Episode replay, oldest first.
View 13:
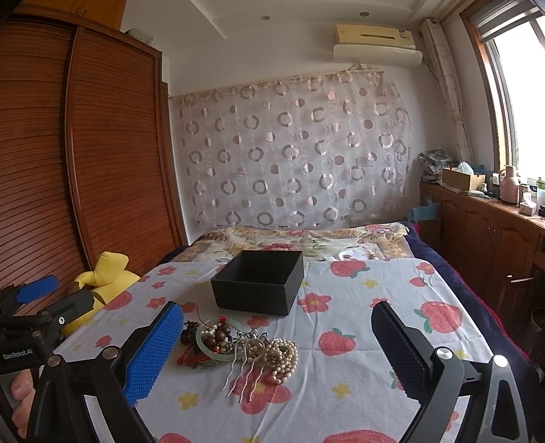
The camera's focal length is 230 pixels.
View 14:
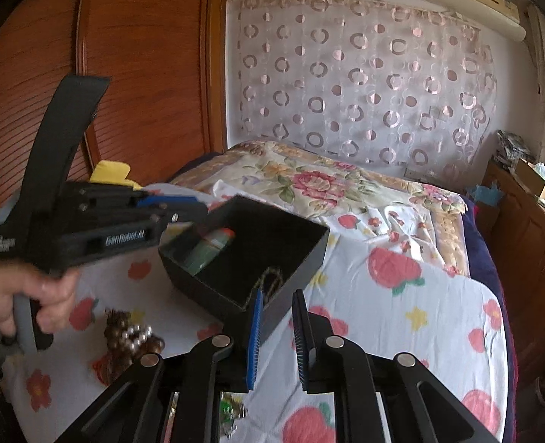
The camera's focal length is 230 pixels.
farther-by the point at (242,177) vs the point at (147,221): 3.0 ft
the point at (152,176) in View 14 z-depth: 3.3 ft
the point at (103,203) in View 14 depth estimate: 0.5 ft
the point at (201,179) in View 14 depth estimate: 3.2 ft
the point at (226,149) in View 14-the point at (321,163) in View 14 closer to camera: the point at (321,163) in View 14
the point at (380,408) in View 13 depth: 0.5 ft
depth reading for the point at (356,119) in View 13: 6.3 ft
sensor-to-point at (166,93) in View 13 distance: 6.8 ft
